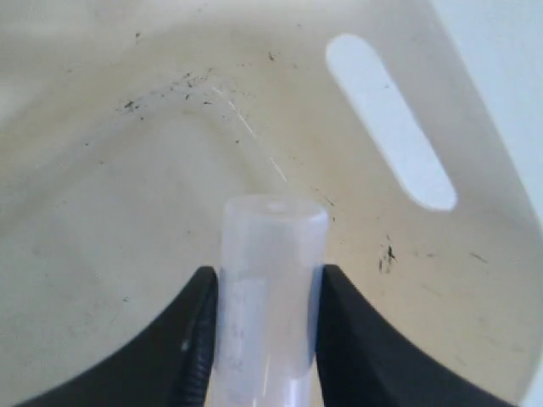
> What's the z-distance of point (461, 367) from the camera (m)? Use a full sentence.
Point (461, 367) appears at a camera distance of 0.154 meters.
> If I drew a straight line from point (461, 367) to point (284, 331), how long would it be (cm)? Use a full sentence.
The distance from point (461, 367) to point (284, 331) is 8.7 centimeters.
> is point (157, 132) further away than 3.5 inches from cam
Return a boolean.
True
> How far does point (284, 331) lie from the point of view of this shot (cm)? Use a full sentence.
The camera is separated from point (284, 331) by 10.6 centimeters.
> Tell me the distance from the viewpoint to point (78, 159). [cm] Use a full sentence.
From the lens, point (78, 159) is about 20.9 centimeters away.
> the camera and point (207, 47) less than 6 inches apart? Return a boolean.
False
